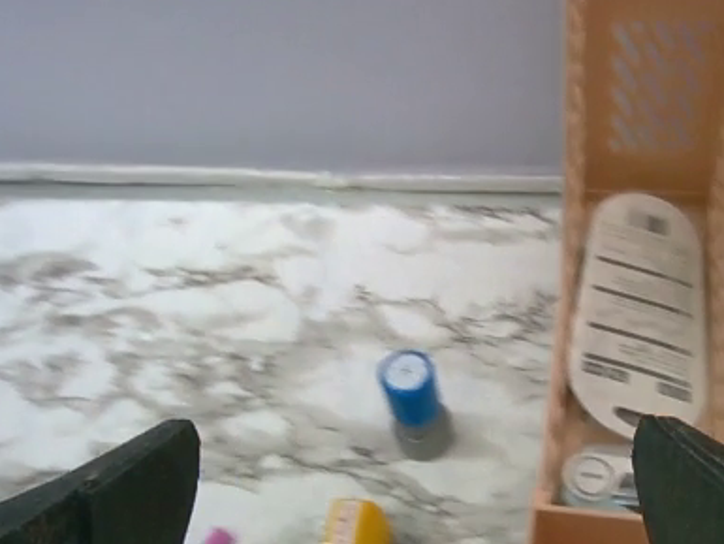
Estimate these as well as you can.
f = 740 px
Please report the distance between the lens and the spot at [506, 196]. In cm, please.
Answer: 52.1 centimeters.
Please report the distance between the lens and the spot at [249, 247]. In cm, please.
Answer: 54.5 centimeters.
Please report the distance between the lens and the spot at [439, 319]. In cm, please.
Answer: 46.1 centimeters.
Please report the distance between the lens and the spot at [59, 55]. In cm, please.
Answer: 58.3 centimeters.
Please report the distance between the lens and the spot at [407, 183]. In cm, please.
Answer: 55.3 centimeters.
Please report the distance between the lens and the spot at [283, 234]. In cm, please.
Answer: 54.7 centimeters.
